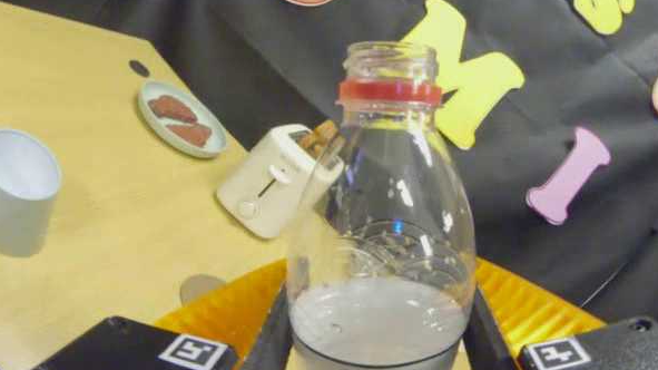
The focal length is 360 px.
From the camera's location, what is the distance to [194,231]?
0.468 metres

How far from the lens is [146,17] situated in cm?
85.7

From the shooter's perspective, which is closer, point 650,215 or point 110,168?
point 110,168

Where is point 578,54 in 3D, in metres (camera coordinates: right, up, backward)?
(0.696, 0.393, -0.784)

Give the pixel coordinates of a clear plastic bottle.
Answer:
(380,225)

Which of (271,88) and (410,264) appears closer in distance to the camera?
(410,264)

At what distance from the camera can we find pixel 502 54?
2.638ft

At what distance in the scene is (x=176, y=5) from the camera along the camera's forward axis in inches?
33.28

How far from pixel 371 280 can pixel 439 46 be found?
86.6cm

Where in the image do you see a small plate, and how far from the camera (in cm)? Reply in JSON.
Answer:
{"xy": [182, 119], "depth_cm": 67.7}

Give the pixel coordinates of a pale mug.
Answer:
[10,192]

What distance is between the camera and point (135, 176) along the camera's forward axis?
463 mm

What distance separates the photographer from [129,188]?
43.4cm

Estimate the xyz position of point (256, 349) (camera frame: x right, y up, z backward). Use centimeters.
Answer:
(-2.1, -5.4, -9.2)

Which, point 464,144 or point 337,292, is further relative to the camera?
point 464,144

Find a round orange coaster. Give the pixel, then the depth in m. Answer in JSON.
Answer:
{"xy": [536, 309], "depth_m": 0.096}

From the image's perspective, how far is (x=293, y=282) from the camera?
113mm

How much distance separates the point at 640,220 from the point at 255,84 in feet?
4.080

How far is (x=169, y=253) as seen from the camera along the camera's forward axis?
1.307 feet

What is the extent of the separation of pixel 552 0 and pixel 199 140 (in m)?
1.005

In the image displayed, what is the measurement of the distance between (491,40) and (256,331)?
3.113 ft

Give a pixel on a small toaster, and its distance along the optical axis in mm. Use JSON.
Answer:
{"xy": [272, 181], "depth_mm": 512}
